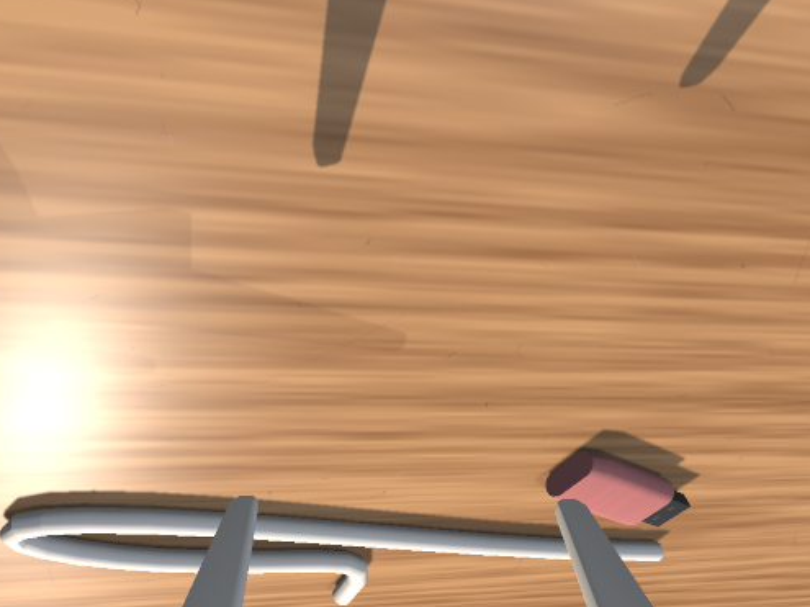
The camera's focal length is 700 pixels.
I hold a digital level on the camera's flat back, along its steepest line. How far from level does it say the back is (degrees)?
43
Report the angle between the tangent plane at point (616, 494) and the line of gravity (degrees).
90
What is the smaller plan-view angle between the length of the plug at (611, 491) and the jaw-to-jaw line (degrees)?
35
